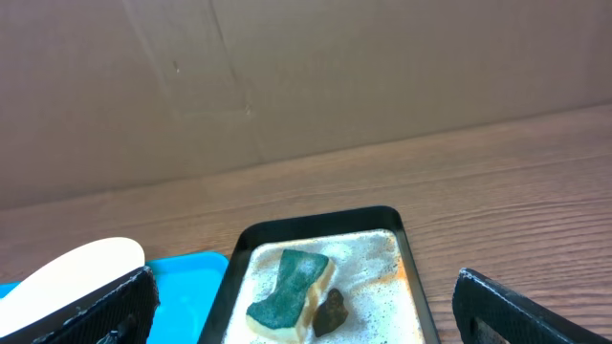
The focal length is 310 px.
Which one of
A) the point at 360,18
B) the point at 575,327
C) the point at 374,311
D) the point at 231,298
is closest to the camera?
the point at 575,327

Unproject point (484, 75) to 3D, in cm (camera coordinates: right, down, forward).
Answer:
(31.5, -16.7, 53.6)

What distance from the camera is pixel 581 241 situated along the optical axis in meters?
0.300

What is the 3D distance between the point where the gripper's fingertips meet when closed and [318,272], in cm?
21.9

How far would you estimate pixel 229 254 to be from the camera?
1.356 feet

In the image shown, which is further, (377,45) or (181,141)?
(181,141)

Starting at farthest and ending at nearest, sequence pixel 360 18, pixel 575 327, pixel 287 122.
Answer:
1. pixel 287 122
2. pixel 360 18
3. pixel 575 327

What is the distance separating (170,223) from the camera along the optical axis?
0.525 m

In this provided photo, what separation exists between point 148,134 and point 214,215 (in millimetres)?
269

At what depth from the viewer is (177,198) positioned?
610mm

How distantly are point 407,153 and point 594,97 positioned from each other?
13.37 inches

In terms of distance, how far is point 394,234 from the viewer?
13.82 inches

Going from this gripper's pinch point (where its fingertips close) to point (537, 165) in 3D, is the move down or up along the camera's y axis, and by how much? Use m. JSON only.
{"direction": "up", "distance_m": 0.042}

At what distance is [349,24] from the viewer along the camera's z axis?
515 millimetres

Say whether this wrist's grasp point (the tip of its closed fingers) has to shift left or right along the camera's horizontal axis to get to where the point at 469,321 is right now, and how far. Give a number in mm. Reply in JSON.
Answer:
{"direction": "right", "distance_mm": 46}

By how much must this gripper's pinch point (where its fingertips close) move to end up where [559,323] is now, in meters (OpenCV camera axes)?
(0.051, -0.005, -0.034)

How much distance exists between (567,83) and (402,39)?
0.300m

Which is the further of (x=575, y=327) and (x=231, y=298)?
(x=231, y=298)

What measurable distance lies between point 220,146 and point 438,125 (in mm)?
436

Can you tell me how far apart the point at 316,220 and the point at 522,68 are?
455 mm

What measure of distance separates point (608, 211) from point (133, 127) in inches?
29.93

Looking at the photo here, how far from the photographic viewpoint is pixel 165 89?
1.957ft

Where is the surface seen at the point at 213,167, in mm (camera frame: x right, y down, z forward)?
(-195, -7, 676)

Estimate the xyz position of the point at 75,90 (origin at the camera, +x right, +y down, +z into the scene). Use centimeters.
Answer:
(-45.7, -16.1, 61.5)

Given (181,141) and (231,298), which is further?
(181,141)

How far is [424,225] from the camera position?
373 millimetres

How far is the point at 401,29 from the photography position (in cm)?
51.2
